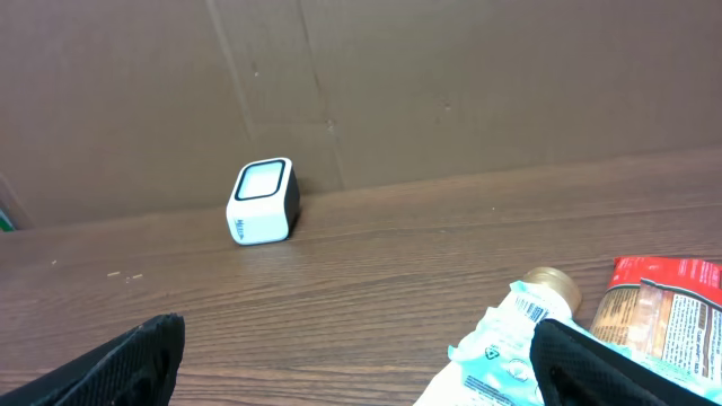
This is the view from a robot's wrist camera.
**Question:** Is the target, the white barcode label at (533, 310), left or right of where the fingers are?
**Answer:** Right

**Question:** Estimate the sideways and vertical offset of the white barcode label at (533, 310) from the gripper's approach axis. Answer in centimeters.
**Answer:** 11.7 cm to the right, 9.7 cm down

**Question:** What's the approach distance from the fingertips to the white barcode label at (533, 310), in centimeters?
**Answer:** ~12.1 cm

